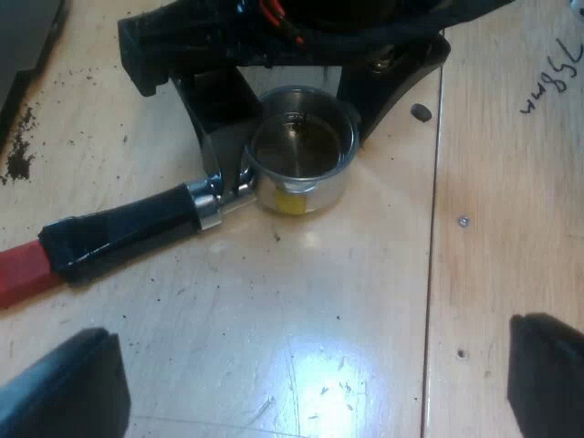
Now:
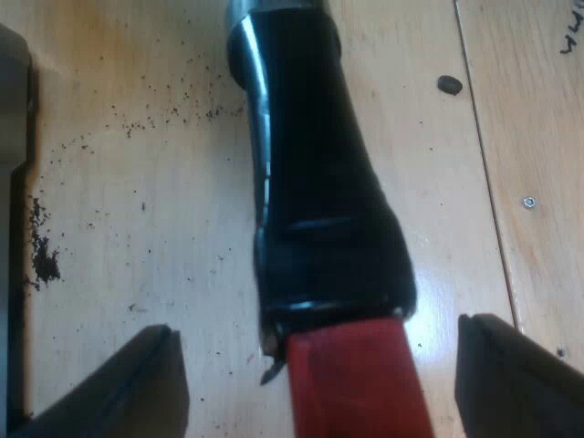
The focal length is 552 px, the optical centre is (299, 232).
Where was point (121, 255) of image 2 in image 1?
[91, 174]
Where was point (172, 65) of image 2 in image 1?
hidden
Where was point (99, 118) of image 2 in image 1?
[111, 58]
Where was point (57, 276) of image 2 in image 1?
[26, 177]
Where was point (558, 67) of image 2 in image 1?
[516, 122]
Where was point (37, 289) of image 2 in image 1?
[4, 183]
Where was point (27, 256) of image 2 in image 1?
[5, 153]
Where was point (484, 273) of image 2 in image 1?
[410, 270]
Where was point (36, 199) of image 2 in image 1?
[29, 108]
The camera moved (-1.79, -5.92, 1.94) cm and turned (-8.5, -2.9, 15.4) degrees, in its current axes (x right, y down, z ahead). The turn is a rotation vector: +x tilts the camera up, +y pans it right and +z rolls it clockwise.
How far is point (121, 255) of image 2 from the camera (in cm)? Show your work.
Match in image 1: (91, 174)
Lens distortion: small
Without the rotation = (91, 174) rotated by (8.5, 2.9, -15.4) degrees = (100, 147)
Parallax in y = 147 − 255 = -108 px
Pixels from centre = 147 − 232 = -85 px
Depth = (focal length × move down − pixels from centre × move ahead) ÷ parallax = (552 × (-5.92) − (-85) × 1.94) ÷ (-108) = (-3267.84 − (-164.9)) ÷ (-108) = -3102.94 ÷ (-108) = 28.7 cm
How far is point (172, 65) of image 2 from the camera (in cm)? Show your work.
Match in image 1: hidden, so can't triangulate
Depth by eye ≈ 31.1 cm
